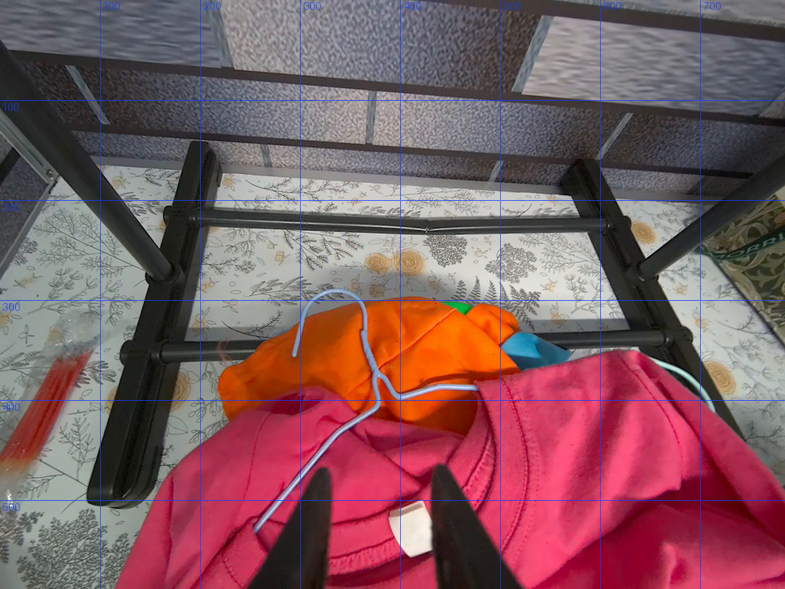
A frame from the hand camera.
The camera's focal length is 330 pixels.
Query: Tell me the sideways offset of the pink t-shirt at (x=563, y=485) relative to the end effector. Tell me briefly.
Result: Estimate: 11.4 centimeters right.
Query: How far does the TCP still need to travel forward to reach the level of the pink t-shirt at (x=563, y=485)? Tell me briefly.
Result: Around 6.8 centimeters forward.
